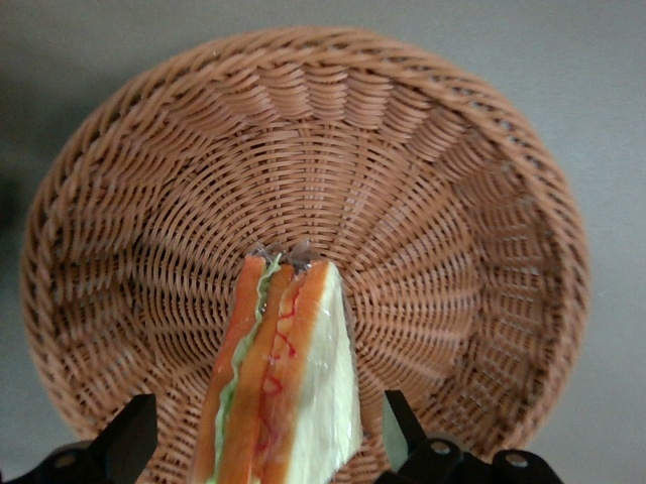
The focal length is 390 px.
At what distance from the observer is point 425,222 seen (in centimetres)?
22.5

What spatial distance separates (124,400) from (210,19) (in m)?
0.223

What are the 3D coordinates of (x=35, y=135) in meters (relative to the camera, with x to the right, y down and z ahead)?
(-0.164, -0.063, 0.220)

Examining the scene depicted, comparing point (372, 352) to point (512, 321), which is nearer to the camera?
point (512, 321)

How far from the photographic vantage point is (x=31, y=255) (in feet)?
0.610

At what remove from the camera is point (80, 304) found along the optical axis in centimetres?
21.2

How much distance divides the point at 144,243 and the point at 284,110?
0.112 m

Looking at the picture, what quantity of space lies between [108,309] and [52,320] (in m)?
0.030

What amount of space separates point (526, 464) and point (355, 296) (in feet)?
0.467

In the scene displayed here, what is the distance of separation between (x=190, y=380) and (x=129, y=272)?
0.267ft

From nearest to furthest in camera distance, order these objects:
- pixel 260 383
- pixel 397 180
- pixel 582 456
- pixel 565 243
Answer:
pixel 260 383, pixel 565 243, pixel 397 180, pixel 582 456

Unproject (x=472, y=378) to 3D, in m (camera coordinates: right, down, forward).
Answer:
(0.094, 0.084, 0.249)

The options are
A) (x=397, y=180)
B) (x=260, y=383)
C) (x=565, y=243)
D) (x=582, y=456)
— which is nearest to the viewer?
(x=260, y=383)

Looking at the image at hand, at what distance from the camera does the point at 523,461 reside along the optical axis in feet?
0.326

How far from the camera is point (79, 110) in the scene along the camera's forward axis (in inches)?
8.53

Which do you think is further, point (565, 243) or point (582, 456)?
point (582, 456)

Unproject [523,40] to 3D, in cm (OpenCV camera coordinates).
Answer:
(10.9, -11.4, 21.5)

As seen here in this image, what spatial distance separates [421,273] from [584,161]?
0.399 feet

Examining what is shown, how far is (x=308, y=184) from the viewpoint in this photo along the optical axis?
0.716ft

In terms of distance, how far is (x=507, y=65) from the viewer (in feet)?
0.716

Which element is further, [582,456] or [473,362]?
[582,456]

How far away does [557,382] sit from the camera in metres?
0.217

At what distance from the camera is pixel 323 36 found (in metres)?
0.163
